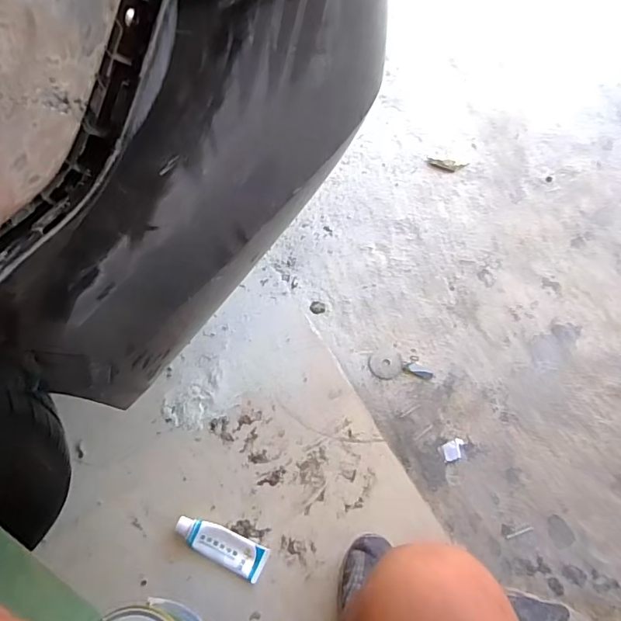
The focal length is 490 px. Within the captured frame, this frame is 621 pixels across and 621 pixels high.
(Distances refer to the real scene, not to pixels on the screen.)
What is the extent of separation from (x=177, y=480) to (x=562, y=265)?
93.3 cm

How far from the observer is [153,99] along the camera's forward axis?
0.383 metres

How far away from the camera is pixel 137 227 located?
44.5 centimetres

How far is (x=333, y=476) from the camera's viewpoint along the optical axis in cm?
88.0

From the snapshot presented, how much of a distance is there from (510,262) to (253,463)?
2.330ft

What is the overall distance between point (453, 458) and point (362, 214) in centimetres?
61.1

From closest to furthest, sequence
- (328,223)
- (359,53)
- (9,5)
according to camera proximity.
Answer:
1. (9,5)
2. (359,53)
3. (328,223)

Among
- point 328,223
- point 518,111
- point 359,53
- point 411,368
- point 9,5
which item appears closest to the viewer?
point 9,5

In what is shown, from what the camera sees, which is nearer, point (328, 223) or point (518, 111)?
point (328, 223)

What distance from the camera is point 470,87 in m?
1.472

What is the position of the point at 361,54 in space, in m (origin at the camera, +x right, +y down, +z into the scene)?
(0.059, -0.298, 0.577)

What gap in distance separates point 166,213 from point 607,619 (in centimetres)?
87.7

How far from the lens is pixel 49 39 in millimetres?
324

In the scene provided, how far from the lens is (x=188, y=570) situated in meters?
0.807

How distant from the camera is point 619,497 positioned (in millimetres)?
861

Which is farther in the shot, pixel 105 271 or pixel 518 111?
pixel 518 111

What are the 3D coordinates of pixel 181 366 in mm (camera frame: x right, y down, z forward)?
(-263, 113, 1008)

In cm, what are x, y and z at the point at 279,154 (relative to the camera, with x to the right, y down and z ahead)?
(-3.5, -17.8, 56.3)

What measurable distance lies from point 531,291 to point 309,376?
20.58 inches

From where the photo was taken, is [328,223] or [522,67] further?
[522,67]

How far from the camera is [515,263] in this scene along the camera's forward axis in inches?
43.98

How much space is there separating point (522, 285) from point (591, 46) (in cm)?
92.7

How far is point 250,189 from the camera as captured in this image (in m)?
0.551
